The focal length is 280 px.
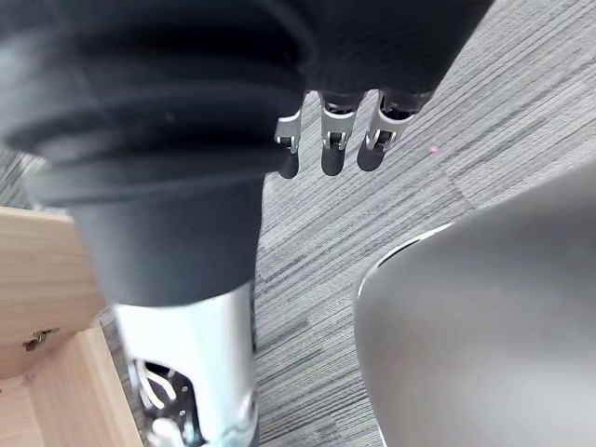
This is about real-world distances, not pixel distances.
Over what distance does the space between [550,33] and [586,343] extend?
0.677 m

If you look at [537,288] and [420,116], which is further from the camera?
[420,116]

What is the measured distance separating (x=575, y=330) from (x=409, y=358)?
6.3 cm

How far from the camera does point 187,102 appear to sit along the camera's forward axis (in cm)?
4.6

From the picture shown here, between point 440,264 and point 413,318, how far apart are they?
0.081ft

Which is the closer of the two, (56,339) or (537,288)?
(537,288)

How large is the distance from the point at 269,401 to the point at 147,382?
695mm

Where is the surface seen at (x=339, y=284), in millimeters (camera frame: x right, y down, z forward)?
(111, 111, 622)

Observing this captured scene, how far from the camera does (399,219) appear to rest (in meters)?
0.581

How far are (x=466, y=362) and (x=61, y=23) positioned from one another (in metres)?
0.122

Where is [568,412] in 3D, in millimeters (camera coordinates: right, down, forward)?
(97, 62, 93)

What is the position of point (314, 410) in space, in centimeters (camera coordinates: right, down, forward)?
(5.5, 39.3, 62.4)

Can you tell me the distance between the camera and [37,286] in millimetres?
623

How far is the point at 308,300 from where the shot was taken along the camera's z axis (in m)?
0.645

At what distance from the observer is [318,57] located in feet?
0.216

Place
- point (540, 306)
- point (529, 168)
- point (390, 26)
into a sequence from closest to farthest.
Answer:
point (390, 26) → point (540, 306) → point (529, 168)

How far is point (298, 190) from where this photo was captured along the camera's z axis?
2.197 ft

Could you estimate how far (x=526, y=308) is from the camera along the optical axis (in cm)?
11.4

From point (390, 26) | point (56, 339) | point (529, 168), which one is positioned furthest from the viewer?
point (56, 339)

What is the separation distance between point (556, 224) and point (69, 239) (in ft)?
2.461

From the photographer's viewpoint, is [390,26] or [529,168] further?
[529,168]

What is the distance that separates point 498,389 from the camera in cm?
7.9

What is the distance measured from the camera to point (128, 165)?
0.046 m
